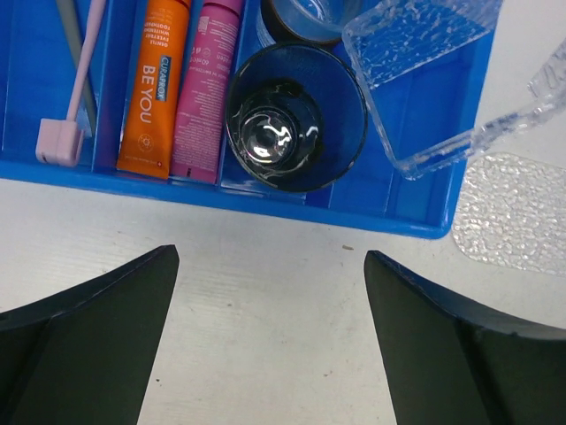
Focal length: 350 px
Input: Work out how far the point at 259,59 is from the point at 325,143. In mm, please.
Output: My estimate is 74 mm.
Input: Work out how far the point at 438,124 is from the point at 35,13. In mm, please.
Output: My estimate is 312 mm.
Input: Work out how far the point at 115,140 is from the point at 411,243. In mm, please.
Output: My estimate is 284 mm.
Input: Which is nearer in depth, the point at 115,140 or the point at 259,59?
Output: The point at 259,59 is closest.
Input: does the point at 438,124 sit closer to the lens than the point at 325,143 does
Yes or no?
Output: no
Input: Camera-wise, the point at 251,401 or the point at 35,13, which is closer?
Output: The nearer one is the point at 35,13.
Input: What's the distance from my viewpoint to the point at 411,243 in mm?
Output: Close to 350 mm.
